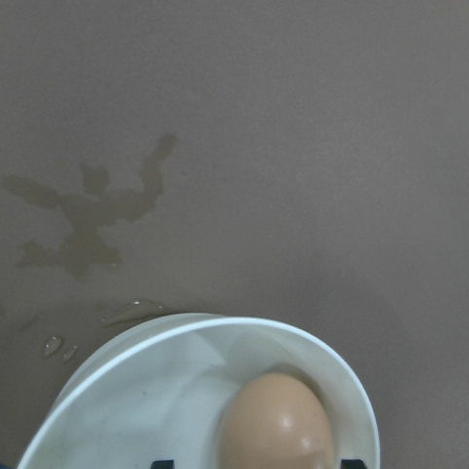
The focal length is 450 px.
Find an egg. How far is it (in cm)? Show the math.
Position in the image: (275, 424)
Edges: (221, 421), (328, 421)
Size in the image = 328 − 221 = 107 px
Real size ≈ 3.9 cm
Distance = focal length × real size / size in the image = 450 × 3.9 / 107 = 16.4 cm
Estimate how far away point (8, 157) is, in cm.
14.7
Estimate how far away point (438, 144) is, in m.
0.21
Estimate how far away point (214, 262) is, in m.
0.18
